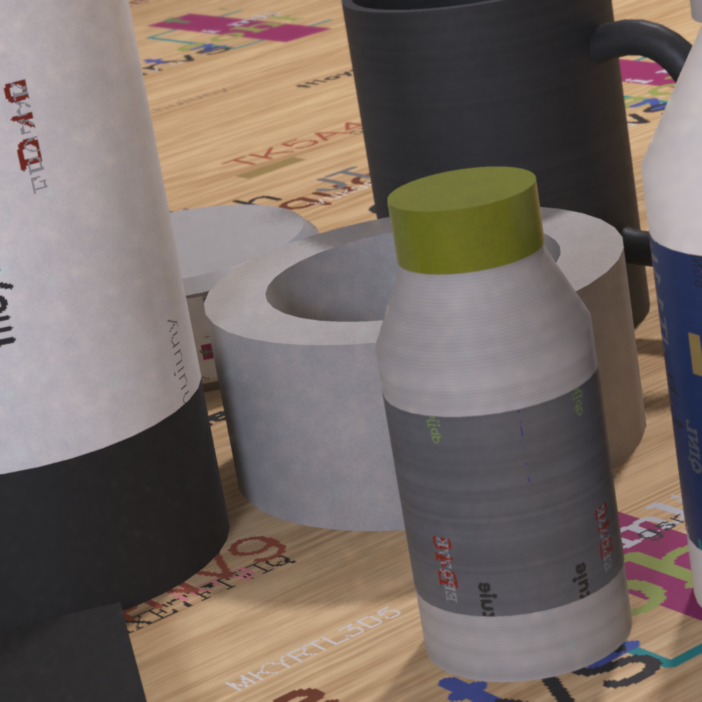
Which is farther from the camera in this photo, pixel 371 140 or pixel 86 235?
pixel 371 140

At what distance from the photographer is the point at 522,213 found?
17.96 inches

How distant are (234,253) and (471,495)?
233 mm

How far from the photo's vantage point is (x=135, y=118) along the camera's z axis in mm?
530

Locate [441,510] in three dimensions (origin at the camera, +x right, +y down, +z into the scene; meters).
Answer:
(0.018, 0.032, 0.468)

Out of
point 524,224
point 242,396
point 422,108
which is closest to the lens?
point 524,224

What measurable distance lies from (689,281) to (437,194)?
0.05 m

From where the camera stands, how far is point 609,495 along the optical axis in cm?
47.7

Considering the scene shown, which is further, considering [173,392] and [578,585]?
[173,392]

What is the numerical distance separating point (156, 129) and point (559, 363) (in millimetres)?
581

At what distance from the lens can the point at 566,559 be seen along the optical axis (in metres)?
0.47

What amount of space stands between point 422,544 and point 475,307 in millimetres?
54

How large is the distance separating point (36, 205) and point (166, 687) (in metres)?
0.11

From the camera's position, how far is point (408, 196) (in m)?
0.47

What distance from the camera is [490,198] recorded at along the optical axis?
45.5 centimetres

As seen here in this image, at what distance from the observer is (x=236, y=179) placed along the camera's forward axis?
0.91m

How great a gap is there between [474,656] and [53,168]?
0.461ft

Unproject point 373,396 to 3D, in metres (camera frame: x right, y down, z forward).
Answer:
(0.005, 0.011, 0.548)

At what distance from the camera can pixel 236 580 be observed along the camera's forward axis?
54.7 centimetres

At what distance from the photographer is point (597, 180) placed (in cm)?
64.9

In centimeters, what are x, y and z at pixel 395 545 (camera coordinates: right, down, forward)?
(1.1, 4.6, 55.1)

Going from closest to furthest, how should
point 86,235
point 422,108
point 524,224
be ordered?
point 524,224, point 86,235, point 422,108

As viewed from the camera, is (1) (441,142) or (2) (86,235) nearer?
(2) (86,235)
